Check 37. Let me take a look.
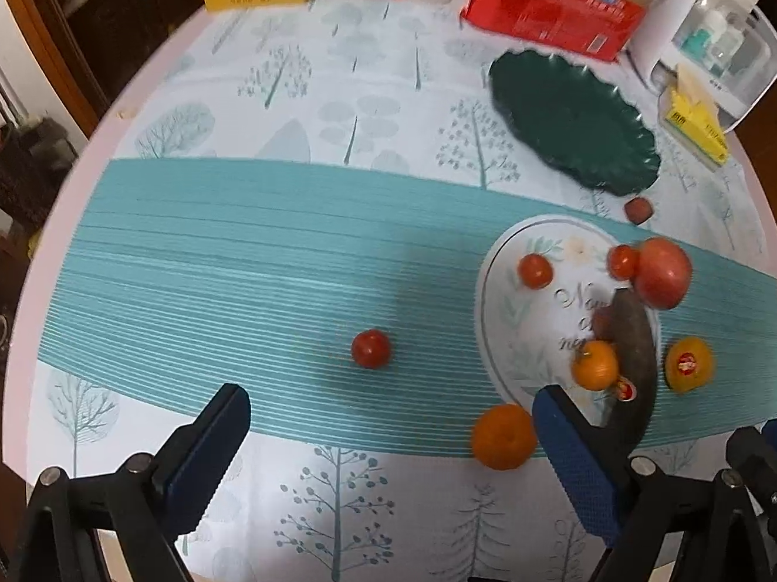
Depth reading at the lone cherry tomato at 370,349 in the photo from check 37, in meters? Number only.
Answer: 0.232
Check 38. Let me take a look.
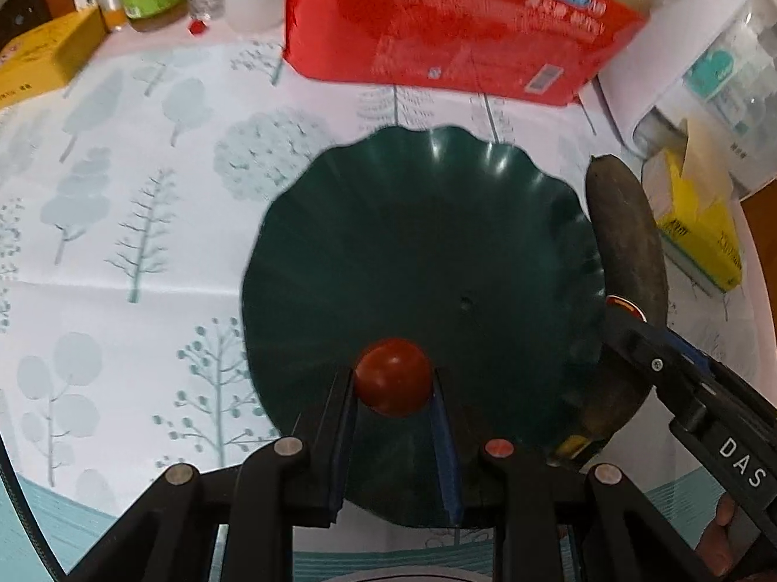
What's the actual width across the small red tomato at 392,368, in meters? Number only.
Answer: 0.024
